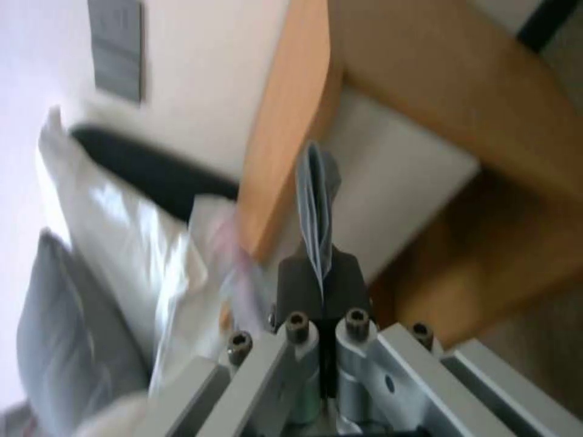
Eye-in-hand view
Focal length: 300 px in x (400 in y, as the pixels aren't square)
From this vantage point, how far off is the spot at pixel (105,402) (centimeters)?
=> 51.8 centimeters
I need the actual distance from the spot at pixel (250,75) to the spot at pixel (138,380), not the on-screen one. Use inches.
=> 20.0 inches
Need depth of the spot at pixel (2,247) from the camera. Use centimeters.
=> 88.2 centimeters
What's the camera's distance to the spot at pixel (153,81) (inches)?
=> 23.5 inches
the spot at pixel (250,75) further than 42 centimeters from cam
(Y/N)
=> Y
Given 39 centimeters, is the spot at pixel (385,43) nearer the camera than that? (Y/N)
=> Y
